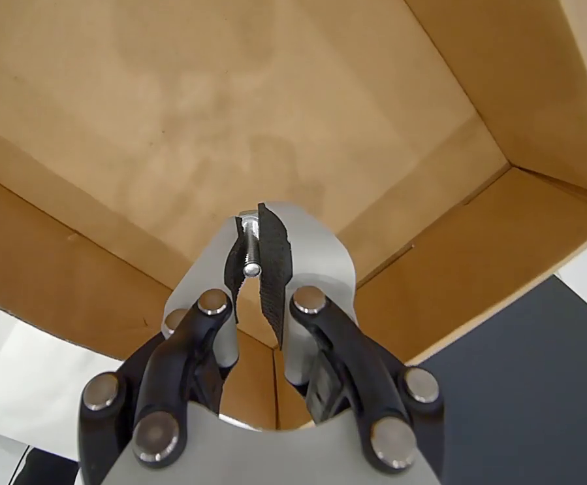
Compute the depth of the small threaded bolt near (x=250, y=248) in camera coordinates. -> The camera is 126 millimetres from the small threaded bolt near (x=250, y=248).
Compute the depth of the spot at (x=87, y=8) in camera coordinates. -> The camera is 121 millimetres from the spot at (x=87, y=8).
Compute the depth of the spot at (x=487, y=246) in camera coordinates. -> The camera is 167 millimetres from the spot at (x=487, y=246).
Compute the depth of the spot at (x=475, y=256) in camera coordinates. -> The camera is 169 millimetres from the spot at (x=475, y=256).
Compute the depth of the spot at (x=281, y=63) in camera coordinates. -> The camera is 141 millimetres from the spot at (x=281, y=63).
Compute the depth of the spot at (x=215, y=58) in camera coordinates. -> The camera is 137 millimetres from the spot at (x=215, y=58).
